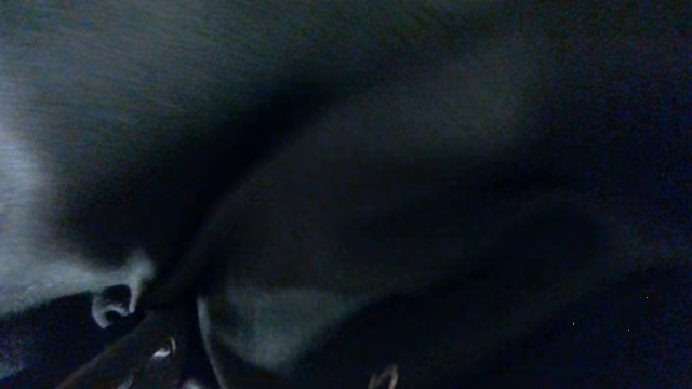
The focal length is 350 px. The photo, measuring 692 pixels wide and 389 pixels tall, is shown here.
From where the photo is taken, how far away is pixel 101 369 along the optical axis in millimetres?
56

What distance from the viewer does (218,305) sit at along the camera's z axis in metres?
0.106

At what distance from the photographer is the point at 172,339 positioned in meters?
0.070
